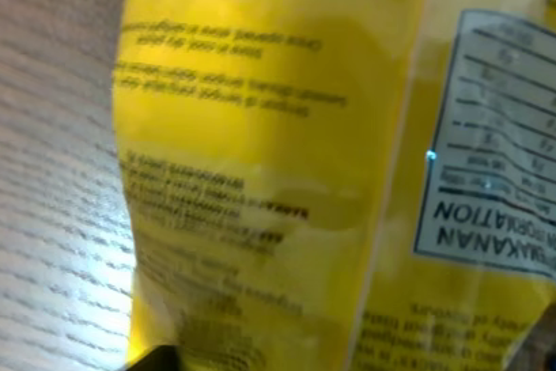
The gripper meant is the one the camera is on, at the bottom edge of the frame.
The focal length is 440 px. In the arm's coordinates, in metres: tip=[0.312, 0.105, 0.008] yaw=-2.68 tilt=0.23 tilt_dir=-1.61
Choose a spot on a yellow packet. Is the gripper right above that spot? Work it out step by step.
Yellow packet: pixel (405, 128)
Spot straight below the gripper: (303, 368)
Gap right in the picture ≈ 0.012 m
Gap up in the picture ≈ 0.052 m
Picture right, in the arm's axes = (cos(yaw), sin(yaw)) = (cos(-2.68), sin(-2.68)) = (-0.895, -0.445)
Picture up, in the arm's axes = (-sin(yaw), cos(yaw)) = (0.445, -0.895)
Move = gap right × picture right + gap up × picture up = 0.012 × (-0.895, -0.445) + 0.052 × (0.445, -0.895) = (0.012, -0.052) m
New position = tip + move = (0.312, 0.105) + (0.012, -0.052) = (0.324, 0.053) m
Distance to move = √(0.012² + (-0.052)²) = 0.053 m
Lined up (within 0.02 m)? 0.053 ≥ 0.02, so no
